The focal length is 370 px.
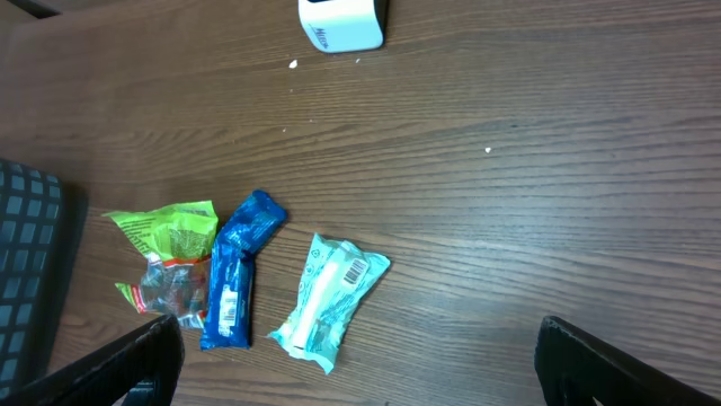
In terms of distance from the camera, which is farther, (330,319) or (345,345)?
(345,345)

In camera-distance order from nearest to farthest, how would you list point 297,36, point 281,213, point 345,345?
1. point 345,345
2. point 281,213
3. point 297,36

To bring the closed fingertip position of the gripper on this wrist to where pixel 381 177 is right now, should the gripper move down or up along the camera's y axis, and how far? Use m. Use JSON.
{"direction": "up", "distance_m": 0.060}

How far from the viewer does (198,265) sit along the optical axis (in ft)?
1.380

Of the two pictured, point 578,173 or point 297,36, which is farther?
point 297,36

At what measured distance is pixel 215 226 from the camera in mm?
417

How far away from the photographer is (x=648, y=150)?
0.306 metres

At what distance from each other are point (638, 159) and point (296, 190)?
334mm

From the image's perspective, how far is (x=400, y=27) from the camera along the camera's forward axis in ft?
1.380

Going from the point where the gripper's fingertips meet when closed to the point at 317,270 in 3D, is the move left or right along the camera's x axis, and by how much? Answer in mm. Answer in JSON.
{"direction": "left", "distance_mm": 39}

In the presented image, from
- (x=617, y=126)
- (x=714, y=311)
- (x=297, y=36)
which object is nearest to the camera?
(x=714, y=311)

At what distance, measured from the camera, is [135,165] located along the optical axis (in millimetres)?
549

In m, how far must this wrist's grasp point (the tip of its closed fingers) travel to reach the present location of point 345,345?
0.299

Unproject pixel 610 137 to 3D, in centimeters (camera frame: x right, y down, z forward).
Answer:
(22.2, -5.7, 31.8)

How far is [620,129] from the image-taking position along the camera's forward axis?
316 millimetres

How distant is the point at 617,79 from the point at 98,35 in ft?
2.635

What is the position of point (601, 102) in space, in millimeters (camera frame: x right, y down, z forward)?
(220, -89, 326)

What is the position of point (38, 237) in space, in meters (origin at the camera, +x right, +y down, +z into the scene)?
(-0.455, 0.051, 0.517)

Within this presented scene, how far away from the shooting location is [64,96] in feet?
2.169

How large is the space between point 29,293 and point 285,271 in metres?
0.392

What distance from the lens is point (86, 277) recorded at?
54.2 cm

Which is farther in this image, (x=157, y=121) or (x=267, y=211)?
(x=157, y=121)

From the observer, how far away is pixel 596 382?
71 mm

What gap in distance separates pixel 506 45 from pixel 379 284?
275mm

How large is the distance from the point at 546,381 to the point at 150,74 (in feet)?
2.181

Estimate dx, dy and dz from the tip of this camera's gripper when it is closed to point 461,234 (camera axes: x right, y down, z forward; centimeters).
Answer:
(10.0, -0.4, 25.6)

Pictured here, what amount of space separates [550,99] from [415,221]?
6.78 inches
